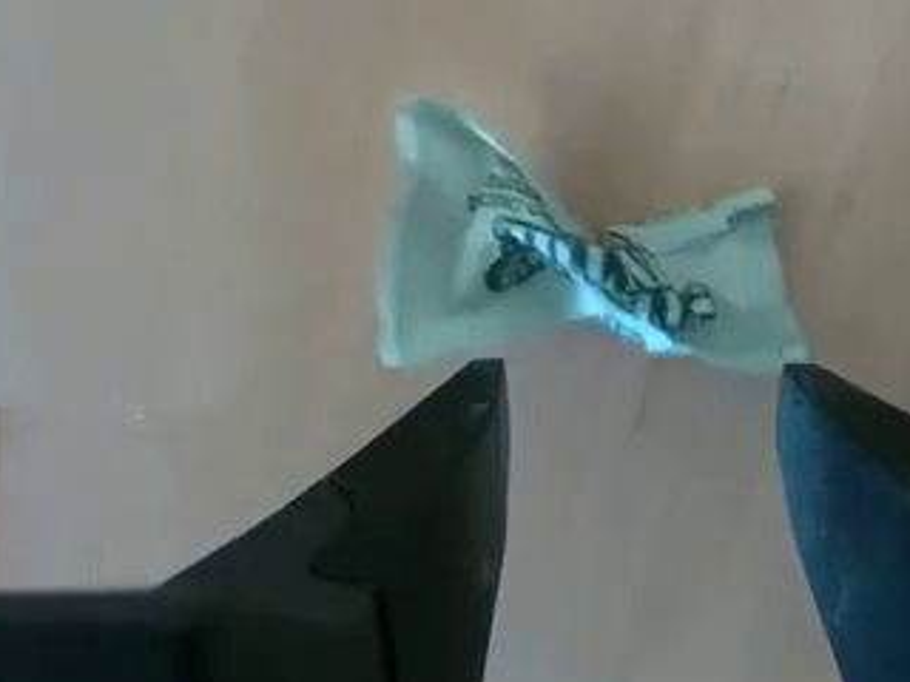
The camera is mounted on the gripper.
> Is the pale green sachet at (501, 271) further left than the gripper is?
yes
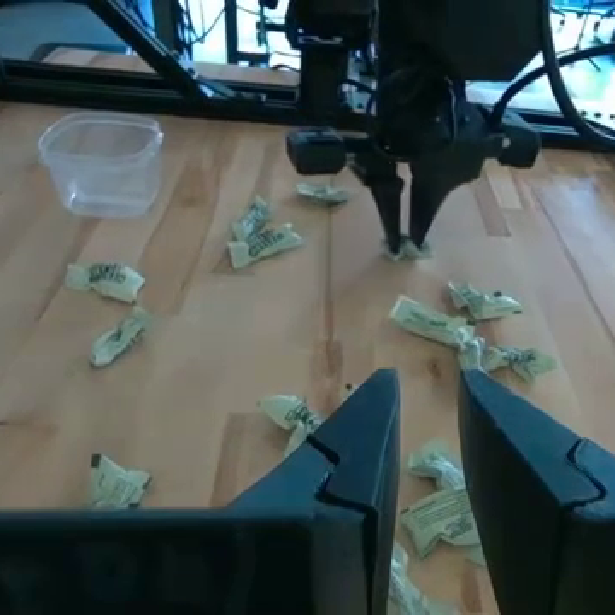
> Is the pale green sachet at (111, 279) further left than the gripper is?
yes
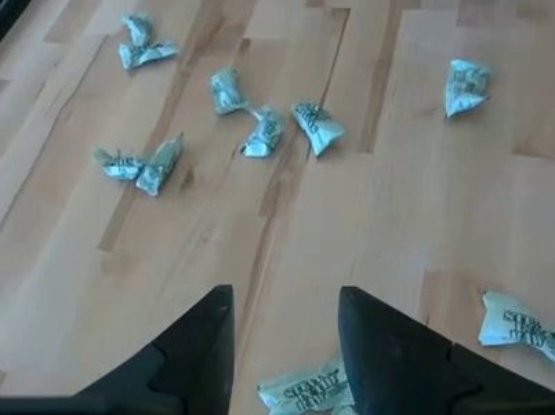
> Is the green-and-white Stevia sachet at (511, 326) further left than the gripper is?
no
